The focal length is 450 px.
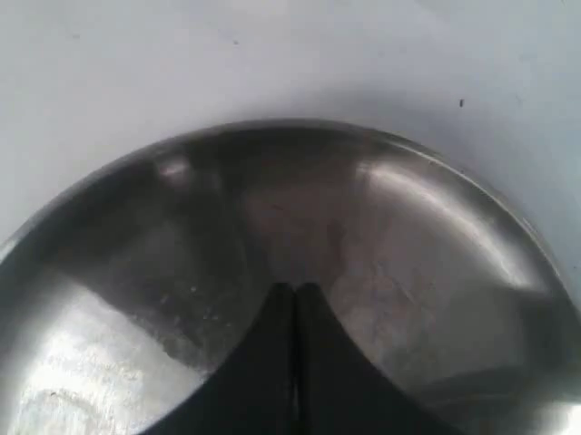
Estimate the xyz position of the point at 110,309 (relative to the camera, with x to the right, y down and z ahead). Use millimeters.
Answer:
(-66, 41, 166)

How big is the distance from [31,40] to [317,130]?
0.371 ft

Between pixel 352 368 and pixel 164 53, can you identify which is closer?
pixel 352 368

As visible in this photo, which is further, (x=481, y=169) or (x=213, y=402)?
(x=481, y=169)

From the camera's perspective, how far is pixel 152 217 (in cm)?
16.9

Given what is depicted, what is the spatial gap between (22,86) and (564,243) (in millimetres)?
230

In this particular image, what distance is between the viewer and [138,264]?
6.60 inches

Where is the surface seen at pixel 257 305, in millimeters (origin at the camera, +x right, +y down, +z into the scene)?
(-12, 42, 173)

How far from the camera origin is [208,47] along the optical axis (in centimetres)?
18.0

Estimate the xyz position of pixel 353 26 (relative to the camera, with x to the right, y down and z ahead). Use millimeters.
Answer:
(27, -72, 190)

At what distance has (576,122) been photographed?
0.668ft

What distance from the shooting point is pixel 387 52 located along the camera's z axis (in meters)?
0.190

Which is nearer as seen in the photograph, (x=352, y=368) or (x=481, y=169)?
(x=352, y=368)

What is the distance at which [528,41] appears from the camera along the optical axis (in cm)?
20.6

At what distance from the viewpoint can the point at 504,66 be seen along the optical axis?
201 millimetres

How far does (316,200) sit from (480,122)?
8.1 centimetres

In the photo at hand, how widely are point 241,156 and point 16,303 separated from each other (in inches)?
3.76

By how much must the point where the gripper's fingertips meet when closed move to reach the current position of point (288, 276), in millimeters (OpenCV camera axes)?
(-2, -1, 55)

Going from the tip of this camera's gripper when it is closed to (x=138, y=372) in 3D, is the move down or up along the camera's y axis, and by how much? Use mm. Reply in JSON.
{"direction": "down", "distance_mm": 33}

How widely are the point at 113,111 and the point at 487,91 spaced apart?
15.6cm

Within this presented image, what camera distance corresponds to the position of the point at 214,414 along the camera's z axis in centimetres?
6.3

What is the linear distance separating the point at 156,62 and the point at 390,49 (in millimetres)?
97

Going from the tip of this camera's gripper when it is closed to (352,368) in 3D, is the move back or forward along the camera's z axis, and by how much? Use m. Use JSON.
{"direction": "back", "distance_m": 0.042}

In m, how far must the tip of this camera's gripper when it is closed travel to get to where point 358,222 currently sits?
0.069

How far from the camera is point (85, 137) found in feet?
0.557
